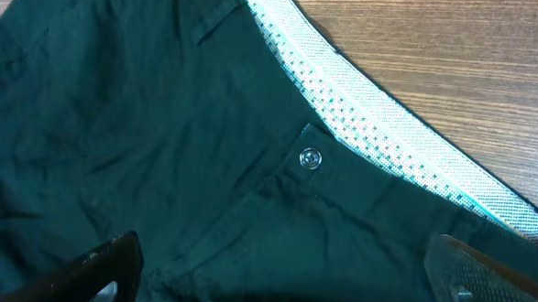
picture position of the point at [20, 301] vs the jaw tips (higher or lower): lower
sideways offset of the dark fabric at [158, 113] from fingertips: 0.11 m to the left
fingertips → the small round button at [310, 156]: 0.13 m
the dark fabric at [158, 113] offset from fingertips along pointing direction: 0.16 m
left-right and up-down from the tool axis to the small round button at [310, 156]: 0.01 m to the right, 0.03 m down
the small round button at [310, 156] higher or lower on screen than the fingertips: higher
